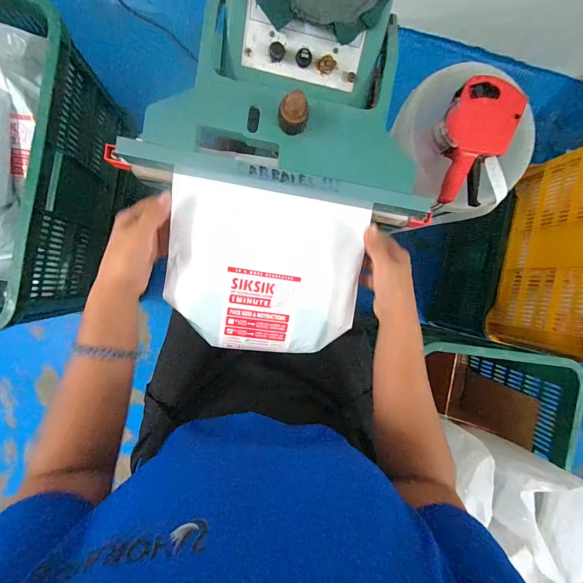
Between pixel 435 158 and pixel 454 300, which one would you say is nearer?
pixel 435 158

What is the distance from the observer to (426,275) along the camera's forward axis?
1108 millimetres

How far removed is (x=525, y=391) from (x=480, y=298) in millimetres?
306

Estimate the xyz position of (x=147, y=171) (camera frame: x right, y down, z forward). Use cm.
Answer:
(-17.8, -14.8, 37.7)

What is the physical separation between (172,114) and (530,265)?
87.0 centimetres

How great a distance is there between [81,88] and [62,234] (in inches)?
10.12

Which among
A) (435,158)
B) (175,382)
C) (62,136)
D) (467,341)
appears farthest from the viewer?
(467,341)

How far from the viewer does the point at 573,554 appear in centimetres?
54.6

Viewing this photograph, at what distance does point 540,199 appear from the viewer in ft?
2.557

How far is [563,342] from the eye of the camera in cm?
68.7

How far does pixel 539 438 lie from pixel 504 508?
168 millimetres

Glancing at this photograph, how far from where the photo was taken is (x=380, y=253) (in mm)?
368

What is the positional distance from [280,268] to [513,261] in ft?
2.475

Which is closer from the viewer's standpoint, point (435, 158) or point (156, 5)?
point (435, 158)

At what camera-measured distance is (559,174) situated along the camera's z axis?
74.1cm

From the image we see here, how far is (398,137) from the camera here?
58.9 centimetres

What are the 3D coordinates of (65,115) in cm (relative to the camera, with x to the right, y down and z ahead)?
(-37.4, -28.9, 50.2)

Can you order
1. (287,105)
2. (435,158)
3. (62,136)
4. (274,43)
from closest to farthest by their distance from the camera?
(287,105) < (274,43) < (62,136) < (435,158)

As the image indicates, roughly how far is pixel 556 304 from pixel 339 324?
0.614 meters

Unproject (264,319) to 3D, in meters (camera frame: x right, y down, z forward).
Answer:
(-0.036, 0.037, 0.402)

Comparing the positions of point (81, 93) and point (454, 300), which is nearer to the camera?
point (81, 93)

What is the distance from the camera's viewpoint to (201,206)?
374 millimetres

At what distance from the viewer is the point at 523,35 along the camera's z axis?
112.5 cm
